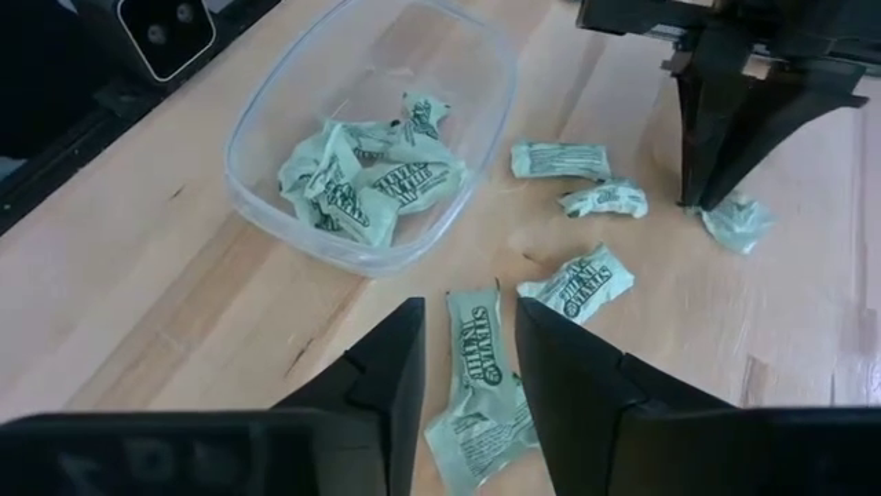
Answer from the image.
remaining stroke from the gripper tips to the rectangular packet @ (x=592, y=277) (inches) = 4
